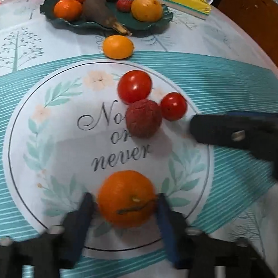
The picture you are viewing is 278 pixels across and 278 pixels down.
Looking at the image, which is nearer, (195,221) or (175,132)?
(195,221)

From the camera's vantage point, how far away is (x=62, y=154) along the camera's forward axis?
13.0 centimetres

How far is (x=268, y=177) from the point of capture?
0.594 ft

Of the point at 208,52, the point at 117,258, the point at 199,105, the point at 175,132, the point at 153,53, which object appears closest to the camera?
the point at 117,258

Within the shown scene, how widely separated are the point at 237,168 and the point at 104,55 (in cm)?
20.7

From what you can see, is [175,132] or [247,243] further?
[175,132]

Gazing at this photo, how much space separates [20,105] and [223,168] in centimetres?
21.7

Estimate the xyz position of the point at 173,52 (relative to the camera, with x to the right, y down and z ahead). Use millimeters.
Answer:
(54, -129, 234)

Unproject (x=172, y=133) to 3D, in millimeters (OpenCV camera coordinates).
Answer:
(32, -5, 166)

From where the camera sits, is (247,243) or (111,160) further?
(111,160)

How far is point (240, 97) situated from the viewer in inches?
9.16

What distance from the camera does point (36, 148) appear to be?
126mm

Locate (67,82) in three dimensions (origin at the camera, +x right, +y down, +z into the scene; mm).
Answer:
(-74, -62, 164)

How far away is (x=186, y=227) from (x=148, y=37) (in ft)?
0.861

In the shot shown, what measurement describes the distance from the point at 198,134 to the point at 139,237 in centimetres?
8.7

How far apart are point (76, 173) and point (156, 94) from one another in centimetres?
11.6

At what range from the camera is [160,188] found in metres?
0.139

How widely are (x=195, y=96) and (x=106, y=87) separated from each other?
107 millimetres

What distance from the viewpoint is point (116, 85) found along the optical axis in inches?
6.95

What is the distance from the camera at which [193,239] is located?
0.225 ft

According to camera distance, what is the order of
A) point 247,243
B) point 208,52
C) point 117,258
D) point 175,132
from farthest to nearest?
point 208,52, point 175,132, point 117,258, point 247,243

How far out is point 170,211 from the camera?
0.306 feet

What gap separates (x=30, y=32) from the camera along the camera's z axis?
0.195m
